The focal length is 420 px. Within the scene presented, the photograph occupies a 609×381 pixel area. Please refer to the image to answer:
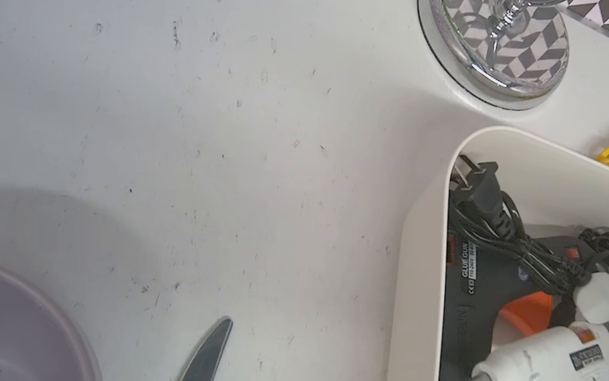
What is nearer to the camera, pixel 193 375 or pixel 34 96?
pixel 193 375

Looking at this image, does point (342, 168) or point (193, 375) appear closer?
point (193, 375)

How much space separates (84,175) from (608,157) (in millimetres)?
417

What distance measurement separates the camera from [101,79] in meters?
0.277

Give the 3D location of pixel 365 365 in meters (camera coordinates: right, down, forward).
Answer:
(0.038, 0.100, 0.246)

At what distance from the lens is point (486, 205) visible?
24.8cm

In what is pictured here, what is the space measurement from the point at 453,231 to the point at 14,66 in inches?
10.61

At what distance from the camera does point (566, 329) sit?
21.9 cm

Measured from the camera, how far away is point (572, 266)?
25.3 cm

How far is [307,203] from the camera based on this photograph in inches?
10.92

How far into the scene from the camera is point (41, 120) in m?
0.259

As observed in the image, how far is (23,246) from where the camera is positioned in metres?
0.232

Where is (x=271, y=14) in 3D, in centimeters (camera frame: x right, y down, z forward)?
(-2.1, -12.0, 33.0)

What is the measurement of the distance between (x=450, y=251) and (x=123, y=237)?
0.622 feet

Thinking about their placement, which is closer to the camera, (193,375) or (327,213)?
(193,375)

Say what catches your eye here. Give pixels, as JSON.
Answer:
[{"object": "cream-white shallow plastic storage box", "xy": [410, 312]}]

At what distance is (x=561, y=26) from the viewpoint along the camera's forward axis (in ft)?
1.292

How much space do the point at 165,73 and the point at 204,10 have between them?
5.8 centimetres
